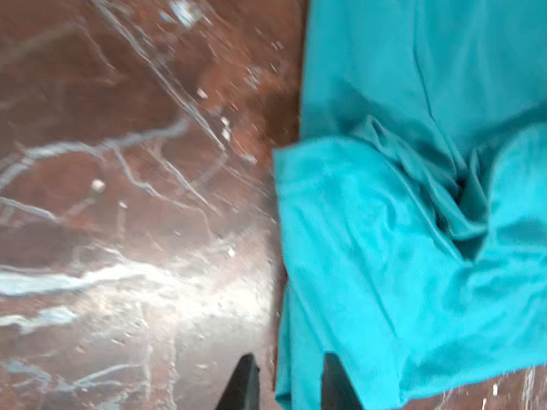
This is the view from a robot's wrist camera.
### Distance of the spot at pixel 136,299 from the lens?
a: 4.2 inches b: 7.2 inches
b

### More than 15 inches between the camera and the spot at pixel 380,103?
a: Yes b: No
b

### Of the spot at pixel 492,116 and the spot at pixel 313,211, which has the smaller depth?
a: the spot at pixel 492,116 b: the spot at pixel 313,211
b

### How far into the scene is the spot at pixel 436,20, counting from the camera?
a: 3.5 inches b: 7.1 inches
b

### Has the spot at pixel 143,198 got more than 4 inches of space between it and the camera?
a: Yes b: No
a

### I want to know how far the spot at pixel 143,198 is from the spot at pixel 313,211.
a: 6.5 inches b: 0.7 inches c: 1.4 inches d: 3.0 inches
d

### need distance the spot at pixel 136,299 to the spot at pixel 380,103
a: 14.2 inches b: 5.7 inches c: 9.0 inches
b

